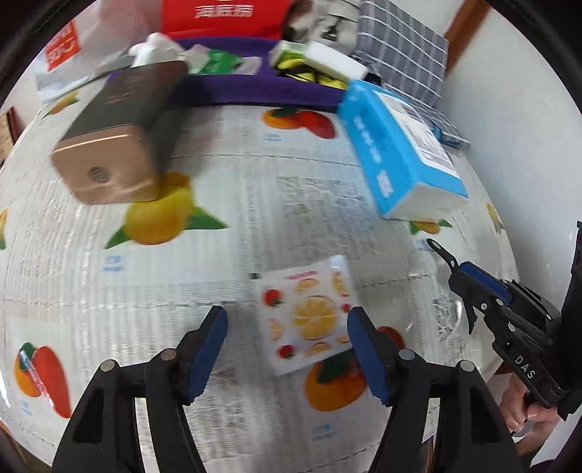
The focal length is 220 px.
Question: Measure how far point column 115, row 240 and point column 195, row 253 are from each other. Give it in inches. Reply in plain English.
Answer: I get 2.4 in.

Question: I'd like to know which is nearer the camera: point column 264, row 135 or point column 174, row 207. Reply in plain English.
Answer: Point column 174, row 207 is nearer the lens.

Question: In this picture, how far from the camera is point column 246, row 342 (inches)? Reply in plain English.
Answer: Estimated at 4.7 in.

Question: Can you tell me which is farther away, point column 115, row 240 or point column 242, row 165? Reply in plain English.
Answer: Looks like point column 242, row 165.

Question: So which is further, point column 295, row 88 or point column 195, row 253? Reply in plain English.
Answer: Point column 295, row 88, I'd say.

